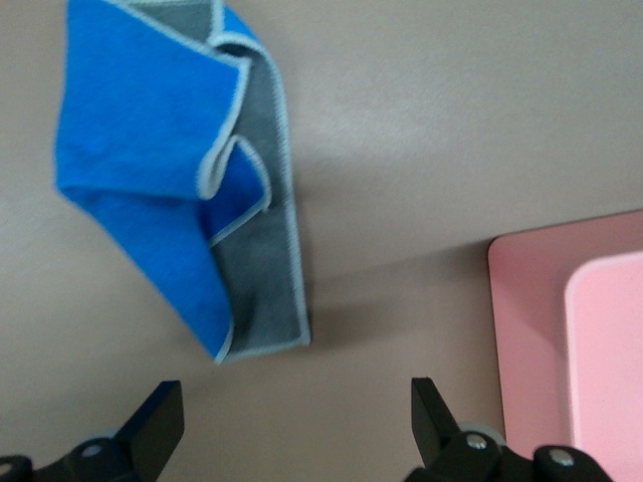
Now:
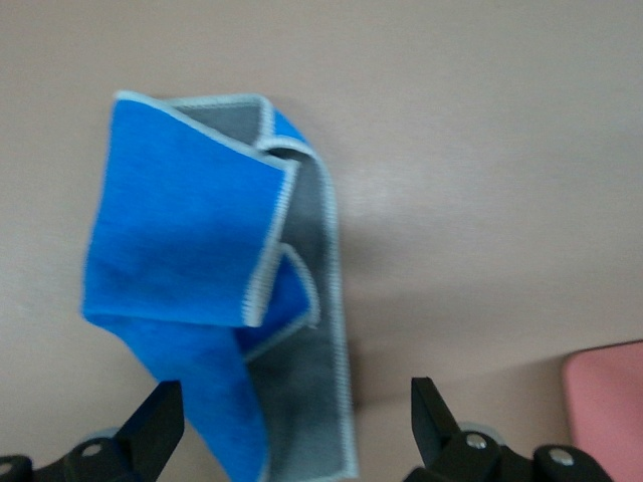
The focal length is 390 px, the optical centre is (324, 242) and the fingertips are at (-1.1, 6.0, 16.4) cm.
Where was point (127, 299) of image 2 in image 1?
[94, 173]
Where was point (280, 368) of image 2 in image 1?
[240, 251]
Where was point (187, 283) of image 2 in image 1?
[148, 162]
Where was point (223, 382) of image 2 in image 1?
[188, 257]
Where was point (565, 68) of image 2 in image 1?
out of view
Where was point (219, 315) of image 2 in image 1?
[176, 187]
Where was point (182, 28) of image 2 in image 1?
out of view
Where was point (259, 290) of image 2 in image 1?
[213, 169]
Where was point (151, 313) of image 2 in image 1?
[116, 185]
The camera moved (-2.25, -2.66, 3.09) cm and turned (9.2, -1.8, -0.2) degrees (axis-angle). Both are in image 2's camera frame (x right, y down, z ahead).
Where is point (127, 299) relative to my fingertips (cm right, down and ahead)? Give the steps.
Same point in image 1: (94, 173)
Lens distortion: small
With the camera's turn undone = (94, 173) rotated by (-9.2, 1.8, 0.2) degrees = (114, 236)
Parallax in y = 236 - 299 = -63 px
Pixels from centre = 236 - 242 = -6 px
Depth = (focal length × move down - pixels from centre × move ahead) / parallax = (390 × (-2.66) - (-6) × 3.09) / (-63) = (-1037.4 - (-18.54)) / (-63) = -1018.86 / (-63) = 16.2 cm
Right of the camera = (x - centre x) × depth / focal length = (127 - 324) × 16.2 / 390 = -8.2 cm
Down from the camera = (y - centre y) × depth / focal length = (299 - 242) × 16.2 / 390 = 2.4 cm
Offset = (right, down, depth) - fingertips = (-8.2, 2.4, 16.2) - (-1.1, 6.0, 16.4) = (-7.1, -3.6, -0.2) cm
Between the fingers? no
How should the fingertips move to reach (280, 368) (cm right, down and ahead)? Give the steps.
Same point in image 1: (240, 251)
Lens distortion: small
With the camera's turn undone = (240, 251) rotated by (-9.2, 1.8, 0.2) degrees = (251, 314)
Parallax in y = 314 - 368 = -54 px
Pixels from centre = 314 - 242 = 72 px
Depth = (focal length × move down - pixels from centre × move ahead) / parallax = (390 × (-2.66) - 72 × 3.09) / (-54) = (-1037.4 - 222.48) / (-54) = -1259.88 / (-54) = 23.3 cm
Right of the camera = (x - centre x) × depth / focal length = (280 - 324) × 23.3 / 390 = -2.6 cm
Down from the camera = (y - centre y) × depth / focal length = (368 - 242) × 23.3 / 390 = 7.5 cm
Offset = (right, down, depth) - fingertips = (-2.6, 7.5, 23.3) - (-1.1, 6.0, 16.4) = (-1.5, 1.5, 6.9) cm
Between the fingers? no
